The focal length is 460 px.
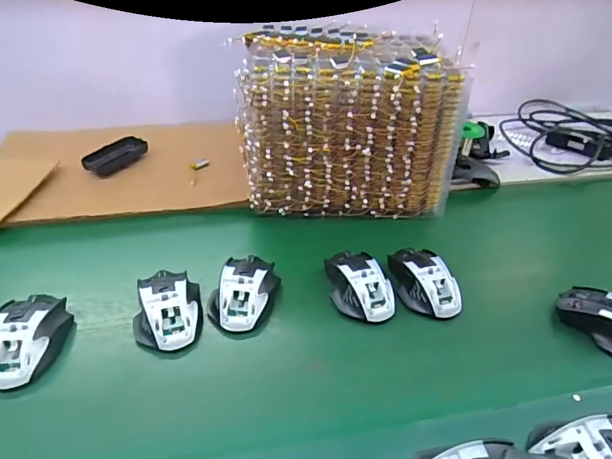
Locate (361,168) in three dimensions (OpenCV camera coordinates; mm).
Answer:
(82, -90, 674)

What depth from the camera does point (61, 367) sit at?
49.0 cm

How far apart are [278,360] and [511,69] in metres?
0.903

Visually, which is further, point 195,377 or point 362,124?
point 362,124

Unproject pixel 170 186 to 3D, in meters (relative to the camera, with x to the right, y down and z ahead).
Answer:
(-0.230, -0.073, 0.777)

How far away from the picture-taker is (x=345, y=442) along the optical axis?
0.448m

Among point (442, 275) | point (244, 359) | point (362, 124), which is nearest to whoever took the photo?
point (244, 359)

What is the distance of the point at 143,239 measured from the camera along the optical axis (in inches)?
25.09

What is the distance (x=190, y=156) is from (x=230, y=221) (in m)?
0.193

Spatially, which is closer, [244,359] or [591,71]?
[244,359]

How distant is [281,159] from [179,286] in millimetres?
243

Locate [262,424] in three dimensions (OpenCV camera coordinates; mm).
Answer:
(-44, 198, 462)

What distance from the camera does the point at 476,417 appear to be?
46.2cm

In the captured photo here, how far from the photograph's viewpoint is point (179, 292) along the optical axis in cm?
52.4

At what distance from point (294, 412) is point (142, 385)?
0.523ft

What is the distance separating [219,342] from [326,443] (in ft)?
0.532

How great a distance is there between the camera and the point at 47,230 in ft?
2.137

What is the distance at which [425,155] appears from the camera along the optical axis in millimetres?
678

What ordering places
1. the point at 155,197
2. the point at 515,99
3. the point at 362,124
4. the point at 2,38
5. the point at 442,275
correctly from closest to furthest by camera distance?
the point at 442,275 → the point at 362,124 → the point at 155,197 → the point at 2,38 → the point at 515,99

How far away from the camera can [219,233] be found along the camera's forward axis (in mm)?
669

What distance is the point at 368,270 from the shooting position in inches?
22.32

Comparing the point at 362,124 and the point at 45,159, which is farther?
the point at 45,159

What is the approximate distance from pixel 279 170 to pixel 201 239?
0.152 m
